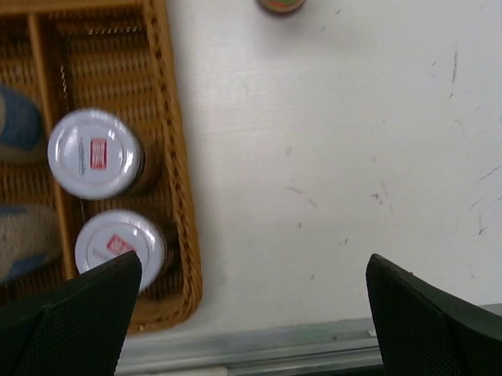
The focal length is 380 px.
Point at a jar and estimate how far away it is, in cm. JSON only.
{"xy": [98, 160], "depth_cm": 26.6}
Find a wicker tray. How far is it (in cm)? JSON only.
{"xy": [75, 45], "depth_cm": 34.7}
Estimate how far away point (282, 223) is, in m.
0.386
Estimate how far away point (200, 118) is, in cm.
37.0
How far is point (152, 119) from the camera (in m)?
0.361
